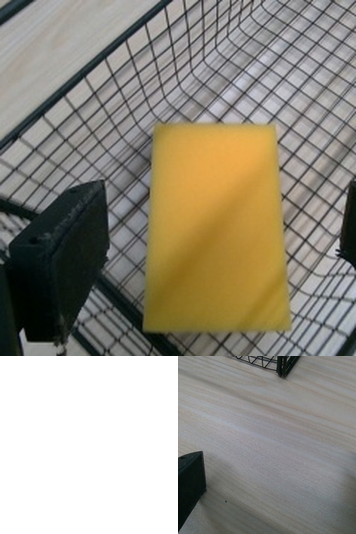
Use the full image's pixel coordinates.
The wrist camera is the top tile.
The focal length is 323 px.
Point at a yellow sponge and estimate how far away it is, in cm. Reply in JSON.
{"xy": [217, 229], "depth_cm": 16.0}
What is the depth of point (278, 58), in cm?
22.7
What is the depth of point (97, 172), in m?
0.207
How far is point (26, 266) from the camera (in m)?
0.062
